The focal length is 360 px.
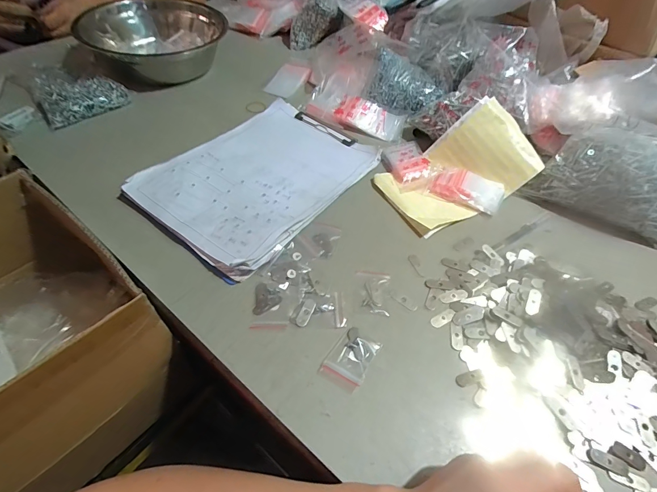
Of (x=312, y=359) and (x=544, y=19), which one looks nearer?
(x=312, y=359)

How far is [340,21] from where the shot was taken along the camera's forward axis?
714 mm

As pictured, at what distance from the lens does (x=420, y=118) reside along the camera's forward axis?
556 mm

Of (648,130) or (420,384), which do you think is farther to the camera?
(648,130)

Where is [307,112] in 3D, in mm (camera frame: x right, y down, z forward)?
(-35, -224, 596)

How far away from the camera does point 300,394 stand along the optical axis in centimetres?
32.7

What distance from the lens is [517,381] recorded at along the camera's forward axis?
345mm

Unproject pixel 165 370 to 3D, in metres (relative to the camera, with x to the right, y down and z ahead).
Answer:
(-0.186, 0.142, 0.405)

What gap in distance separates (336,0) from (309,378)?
27.42 inches

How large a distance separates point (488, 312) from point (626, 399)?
0.460ft

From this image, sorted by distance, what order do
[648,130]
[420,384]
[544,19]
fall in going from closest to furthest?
[420,384] < [648,130] < [544,19]

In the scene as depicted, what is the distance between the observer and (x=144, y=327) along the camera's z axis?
1.123ft

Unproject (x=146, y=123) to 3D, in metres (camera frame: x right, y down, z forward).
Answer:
(-0.307, -0.206, 0.598)

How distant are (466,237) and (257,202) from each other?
0.901 ft

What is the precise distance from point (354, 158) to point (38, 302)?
0.494 metres

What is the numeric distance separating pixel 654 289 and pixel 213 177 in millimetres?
570

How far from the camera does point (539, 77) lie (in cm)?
60.1

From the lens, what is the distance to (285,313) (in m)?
0.375

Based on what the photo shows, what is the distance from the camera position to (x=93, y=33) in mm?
587

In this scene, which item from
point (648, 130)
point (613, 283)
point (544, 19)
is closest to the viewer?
point (613, 283)

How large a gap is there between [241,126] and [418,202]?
29.5 centimetres

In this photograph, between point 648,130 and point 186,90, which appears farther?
point 186,90

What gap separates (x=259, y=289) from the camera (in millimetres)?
390
